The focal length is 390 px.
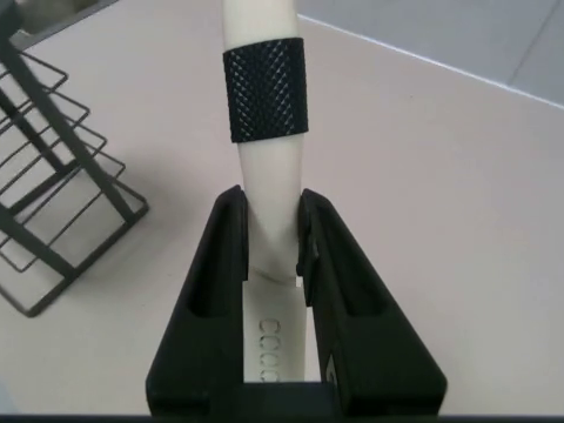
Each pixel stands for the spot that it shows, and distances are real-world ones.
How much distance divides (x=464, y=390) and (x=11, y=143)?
0.49m

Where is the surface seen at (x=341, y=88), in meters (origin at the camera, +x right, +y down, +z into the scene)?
(0.068, -0.143, 0.458)

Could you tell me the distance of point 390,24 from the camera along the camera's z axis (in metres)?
0.48

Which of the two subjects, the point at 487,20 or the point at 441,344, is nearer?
the point at 441,344

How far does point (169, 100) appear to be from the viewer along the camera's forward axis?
0.45m

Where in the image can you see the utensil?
(267, 107)

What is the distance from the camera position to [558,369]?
294mm

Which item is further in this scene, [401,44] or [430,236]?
[401,44]

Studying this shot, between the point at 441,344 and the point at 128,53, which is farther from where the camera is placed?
the point at 128,53

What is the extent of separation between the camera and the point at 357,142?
1.351 feet

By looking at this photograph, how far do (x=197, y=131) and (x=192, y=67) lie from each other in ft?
0.36

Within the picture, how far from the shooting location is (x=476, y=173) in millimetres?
387

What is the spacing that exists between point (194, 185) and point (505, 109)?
0.34 meters

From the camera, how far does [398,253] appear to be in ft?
1.13

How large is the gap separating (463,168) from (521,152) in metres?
0.06

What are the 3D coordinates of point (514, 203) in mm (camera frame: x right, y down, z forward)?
(208, -7, 367)

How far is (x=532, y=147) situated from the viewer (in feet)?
1.32

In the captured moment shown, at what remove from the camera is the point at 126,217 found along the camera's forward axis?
0.35m
